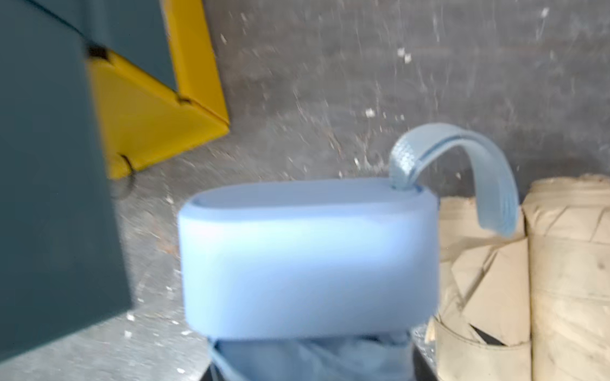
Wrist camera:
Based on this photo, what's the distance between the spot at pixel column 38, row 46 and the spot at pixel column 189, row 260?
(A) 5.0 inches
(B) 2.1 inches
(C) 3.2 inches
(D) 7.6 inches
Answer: (A)
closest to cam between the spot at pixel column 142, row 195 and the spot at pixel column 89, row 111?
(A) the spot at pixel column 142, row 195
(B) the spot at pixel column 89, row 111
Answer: (B)
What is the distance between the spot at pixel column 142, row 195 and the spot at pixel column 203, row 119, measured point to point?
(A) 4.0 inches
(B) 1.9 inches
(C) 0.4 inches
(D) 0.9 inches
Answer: (A)
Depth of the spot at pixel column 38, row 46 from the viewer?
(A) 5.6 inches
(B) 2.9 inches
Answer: (A)
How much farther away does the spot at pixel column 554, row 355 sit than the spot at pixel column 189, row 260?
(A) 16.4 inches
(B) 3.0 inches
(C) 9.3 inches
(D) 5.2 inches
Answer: (D)
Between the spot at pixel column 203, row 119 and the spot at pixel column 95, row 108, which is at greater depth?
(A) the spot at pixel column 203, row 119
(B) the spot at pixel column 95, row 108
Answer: (A)
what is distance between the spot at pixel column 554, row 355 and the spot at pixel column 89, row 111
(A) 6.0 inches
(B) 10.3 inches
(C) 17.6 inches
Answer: (B)
